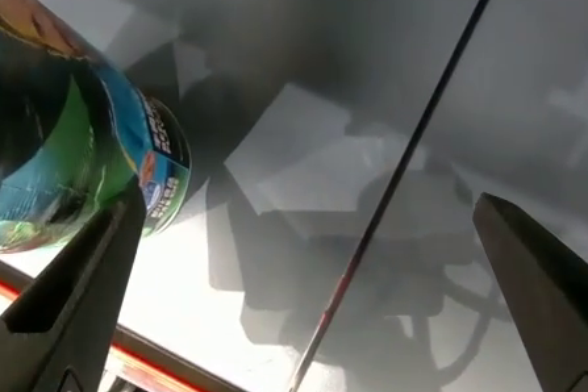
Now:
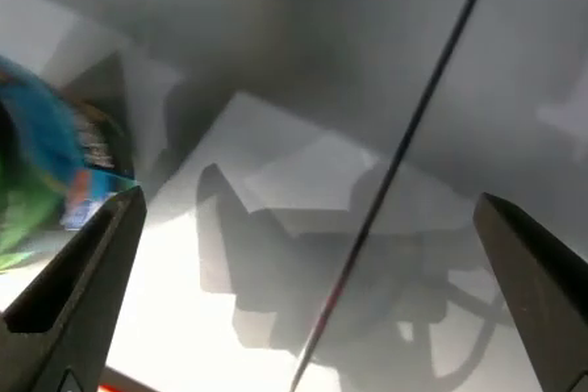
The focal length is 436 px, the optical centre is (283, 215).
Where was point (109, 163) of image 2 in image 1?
[169, 149]
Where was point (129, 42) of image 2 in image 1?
[181, 36]
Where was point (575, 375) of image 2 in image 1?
on the gripper
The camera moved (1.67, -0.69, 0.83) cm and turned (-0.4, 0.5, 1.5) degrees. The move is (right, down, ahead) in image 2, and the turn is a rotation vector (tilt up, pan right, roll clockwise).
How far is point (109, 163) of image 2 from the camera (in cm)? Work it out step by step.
Same point in image 1: (169, 149)
Lens distortion: small
Corrected for the turn = (169, 149) rotated by (0.4, -0.5, -1.5) degrees = (163, 149)
Disparity in x = 163 - 109 = 54 px
Pixels from centre = 163 - 283 = -120 px
Depth = (focal length × move right - pixels from centre × move ahead) / disparity = (436 × 1.67 - (-120) × 0.83) / 54 = (728.12 - (-99.6)) / 54 = 827.72 / 54 = 15.3 cm
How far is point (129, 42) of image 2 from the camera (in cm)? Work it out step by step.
Same point in image 1: (181, 36)
Lens distortion: small
Corrected for the turn = (181, 36) rotated by (0.4, -0.5, -1.5) degrees = (172, 35)
Disparity in x = 172 - 129 = 43 px
Pixels from centre = 172 - 283 = -111 px
Depth = (focal length × move right - pixels from centre × move ahead) / disparity = (436 × 1.67 - (-111) × 0.83) / 43 = (728.12 - (-92.13)) / 43 = 820.25 / 43 = 19.1 cm
